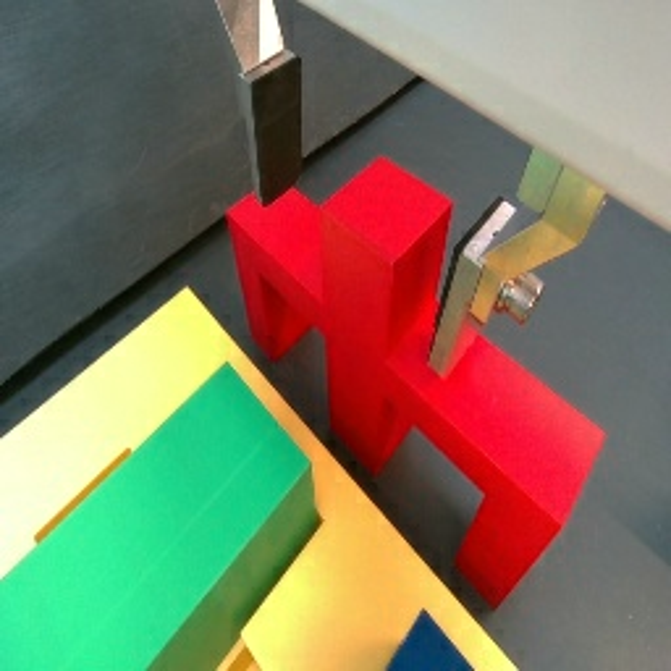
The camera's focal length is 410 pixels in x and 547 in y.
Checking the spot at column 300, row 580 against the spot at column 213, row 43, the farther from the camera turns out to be the spot at column 213, row 43.
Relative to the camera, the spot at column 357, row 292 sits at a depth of 134 millimeters.
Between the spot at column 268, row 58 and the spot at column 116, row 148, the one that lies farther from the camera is the spot at column 116, row 148.
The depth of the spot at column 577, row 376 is 215 millimeters.
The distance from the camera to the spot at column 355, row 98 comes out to 334 millimeters.
